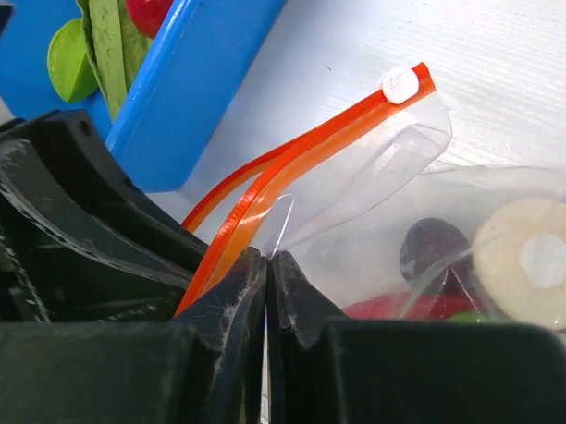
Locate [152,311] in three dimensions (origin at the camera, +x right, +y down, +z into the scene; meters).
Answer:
(-0.056, 0.042, 0.168)

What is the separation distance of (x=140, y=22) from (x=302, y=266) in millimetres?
279

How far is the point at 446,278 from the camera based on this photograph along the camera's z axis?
27.1cm

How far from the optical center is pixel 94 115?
0.487 meters

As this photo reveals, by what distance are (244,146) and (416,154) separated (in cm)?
16.3

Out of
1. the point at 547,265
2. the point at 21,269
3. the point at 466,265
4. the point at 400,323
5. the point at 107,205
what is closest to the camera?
the point at 400,323

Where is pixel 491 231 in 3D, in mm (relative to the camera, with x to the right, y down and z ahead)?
(123, 11, 237)

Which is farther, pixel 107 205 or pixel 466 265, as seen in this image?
pixel 466 265

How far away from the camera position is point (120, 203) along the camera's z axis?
0.180 m

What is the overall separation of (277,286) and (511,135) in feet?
0.823

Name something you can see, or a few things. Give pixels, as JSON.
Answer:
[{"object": "orange-red zipper strip", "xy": [291, 167]}]

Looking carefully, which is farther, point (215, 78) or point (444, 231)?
point (215, 78)

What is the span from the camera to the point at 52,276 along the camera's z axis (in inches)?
6.19

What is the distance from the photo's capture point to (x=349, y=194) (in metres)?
0.330

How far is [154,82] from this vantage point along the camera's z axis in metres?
0.284

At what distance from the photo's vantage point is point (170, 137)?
1.133 feet

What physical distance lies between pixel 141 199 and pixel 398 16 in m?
0.263

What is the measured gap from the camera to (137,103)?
284mm
